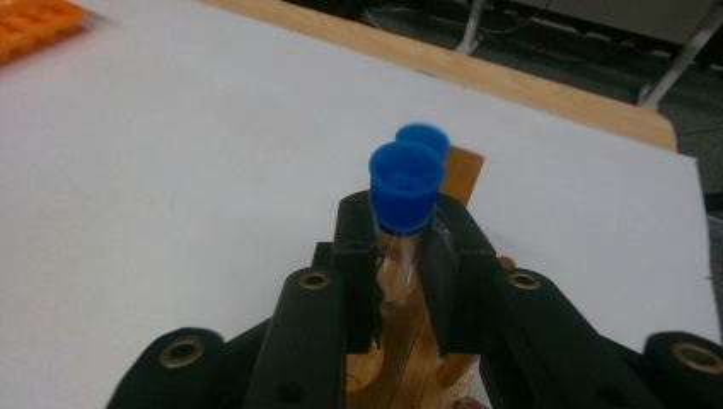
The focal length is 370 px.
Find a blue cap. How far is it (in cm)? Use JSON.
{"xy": [404, 164], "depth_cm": 8.2}
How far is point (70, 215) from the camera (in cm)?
23.6
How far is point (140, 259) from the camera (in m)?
0.219
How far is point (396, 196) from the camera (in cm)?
7.7
